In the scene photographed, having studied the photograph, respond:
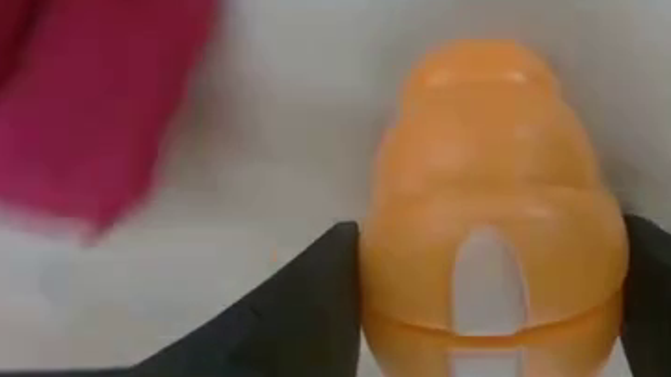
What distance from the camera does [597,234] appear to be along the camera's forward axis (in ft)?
0.273

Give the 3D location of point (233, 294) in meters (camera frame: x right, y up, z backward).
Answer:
(-0.022, -0.023, -0.142)

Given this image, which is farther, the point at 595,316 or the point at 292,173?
the point at 292,173

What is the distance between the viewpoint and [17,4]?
0.101 m

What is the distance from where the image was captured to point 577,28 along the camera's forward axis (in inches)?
3.90

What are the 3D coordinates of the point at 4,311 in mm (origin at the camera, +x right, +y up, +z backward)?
(-80, -30, -164)

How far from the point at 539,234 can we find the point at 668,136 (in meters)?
0.040

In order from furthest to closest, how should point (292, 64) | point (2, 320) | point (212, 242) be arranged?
point (2, 320) → point (212, 242) → point (292, 64)

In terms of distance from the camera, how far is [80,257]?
0.151m

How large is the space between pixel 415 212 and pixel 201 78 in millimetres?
60

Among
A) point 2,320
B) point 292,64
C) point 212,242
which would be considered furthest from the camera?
point 2,320

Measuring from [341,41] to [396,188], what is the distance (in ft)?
0.118

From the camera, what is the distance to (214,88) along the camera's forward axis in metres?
0.124

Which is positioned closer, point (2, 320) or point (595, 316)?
point (595, 316)

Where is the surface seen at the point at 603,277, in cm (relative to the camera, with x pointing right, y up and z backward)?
(3.9, -1.3, -8.4)

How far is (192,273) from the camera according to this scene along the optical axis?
14.3 cm

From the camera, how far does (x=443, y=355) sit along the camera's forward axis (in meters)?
0.088

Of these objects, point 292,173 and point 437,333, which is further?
point 292,173

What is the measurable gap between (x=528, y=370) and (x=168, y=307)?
9.1cm

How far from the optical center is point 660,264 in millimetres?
80

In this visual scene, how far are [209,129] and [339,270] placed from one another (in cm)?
5.4

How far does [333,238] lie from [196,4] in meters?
0.047

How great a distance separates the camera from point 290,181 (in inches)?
5.00
